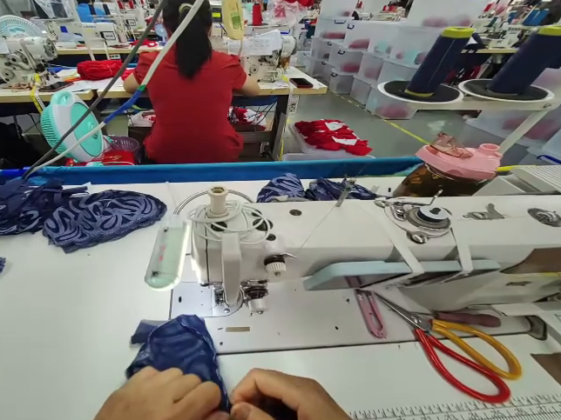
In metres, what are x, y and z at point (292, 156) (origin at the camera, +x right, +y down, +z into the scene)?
(0.064, -0.441, 1.715)

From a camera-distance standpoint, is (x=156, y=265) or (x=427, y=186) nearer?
(x=156, y=265)

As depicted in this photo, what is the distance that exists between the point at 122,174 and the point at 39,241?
30.6 cm

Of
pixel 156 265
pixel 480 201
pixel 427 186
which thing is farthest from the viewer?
pixel 427 186

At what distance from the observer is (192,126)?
3.167ft

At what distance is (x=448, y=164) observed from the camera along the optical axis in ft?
1.620

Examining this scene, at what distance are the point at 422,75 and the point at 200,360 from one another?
1.944 feet

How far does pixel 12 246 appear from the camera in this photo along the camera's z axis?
0.384 meters

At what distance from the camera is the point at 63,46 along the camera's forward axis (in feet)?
6.070

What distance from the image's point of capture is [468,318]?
1.438 feet

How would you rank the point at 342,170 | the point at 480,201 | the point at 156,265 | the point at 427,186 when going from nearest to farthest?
the point at 156,265, the point at 480,201, the point at 427,186, the point at 342,170

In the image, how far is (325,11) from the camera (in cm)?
341.1

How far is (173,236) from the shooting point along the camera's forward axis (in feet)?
0.755

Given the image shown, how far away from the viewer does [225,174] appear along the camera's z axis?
71.6 cm

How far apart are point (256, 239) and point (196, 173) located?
0.536m

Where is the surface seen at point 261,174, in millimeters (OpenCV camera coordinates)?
(-56, -128, 739)

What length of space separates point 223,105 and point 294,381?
3.353ft

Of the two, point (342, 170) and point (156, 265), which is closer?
point (156, 265)

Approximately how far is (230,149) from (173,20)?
587 mm

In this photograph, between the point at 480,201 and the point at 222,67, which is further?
the point at 222,67

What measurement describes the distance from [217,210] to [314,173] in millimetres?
612

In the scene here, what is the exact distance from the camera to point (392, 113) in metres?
3.279

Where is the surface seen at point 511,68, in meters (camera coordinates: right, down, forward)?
(0.332, -0.280, 0.468)
